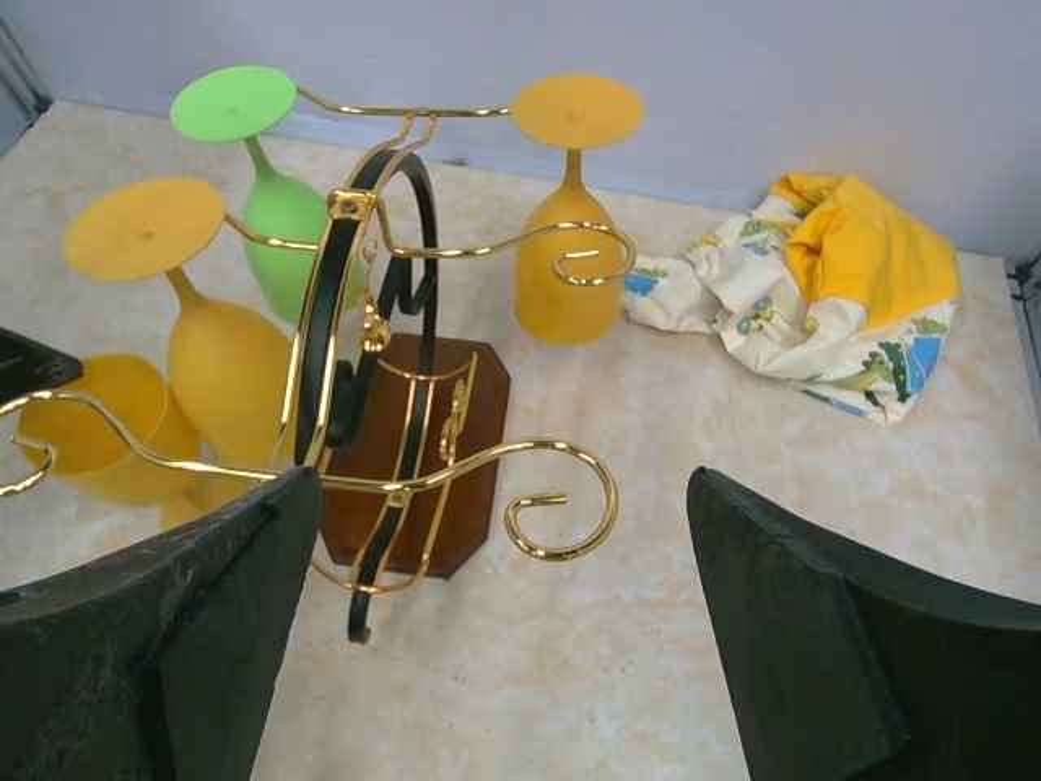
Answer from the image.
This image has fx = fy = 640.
Side to side, the width of the cloth at (825, 288) is about 8.9 inches.
